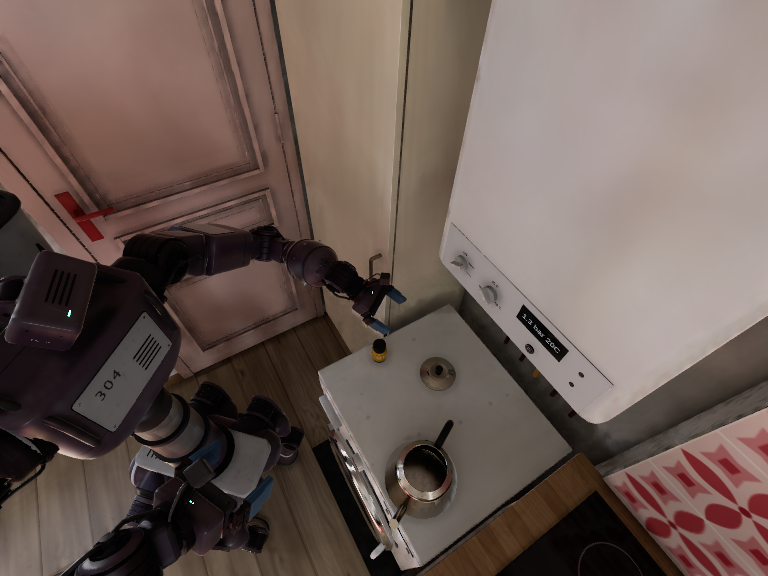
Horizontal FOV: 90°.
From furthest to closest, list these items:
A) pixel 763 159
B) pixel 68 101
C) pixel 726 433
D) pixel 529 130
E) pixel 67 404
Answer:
pixel 68 101, pixel 726 433, pixel 67 404, pixel 529 130, pixel 763 159

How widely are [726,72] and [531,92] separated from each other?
208 mm

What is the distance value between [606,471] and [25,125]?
178.4cm

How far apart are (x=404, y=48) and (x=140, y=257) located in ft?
2.204

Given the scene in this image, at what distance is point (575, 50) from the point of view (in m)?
0.423

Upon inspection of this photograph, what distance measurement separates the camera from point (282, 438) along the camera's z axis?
5.360ft

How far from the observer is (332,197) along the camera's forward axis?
1329 millimetres

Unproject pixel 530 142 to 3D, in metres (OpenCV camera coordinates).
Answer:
(0.200, -0.198, 0.525)

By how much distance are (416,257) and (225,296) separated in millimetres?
1068

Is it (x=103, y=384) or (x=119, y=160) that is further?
(x=119, y=160)

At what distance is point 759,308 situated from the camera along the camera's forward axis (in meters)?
0.378

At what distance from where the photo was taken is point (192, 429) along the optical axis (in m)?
1.078

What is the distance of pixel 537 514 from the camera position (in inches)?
37.89

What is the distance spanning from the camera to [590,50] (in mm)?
409

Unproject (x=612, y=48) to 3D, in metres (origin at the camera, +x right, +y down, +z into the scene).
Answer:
(0.231, -0.242, 0.390)

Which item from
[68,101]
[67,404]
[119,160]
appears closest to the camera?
[67,404]

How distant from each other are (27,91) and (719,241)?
141.3cm

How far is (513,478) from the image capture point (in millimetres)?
1060

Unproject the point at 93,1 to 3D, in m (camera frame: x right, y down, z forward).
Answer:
(-0.683, -0.674, 0.906)

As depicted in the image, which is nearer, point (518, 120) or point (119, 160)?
point (518, 120)

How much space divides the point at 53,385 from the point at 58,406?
35mm

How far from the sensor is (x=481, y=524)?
1.730 metres
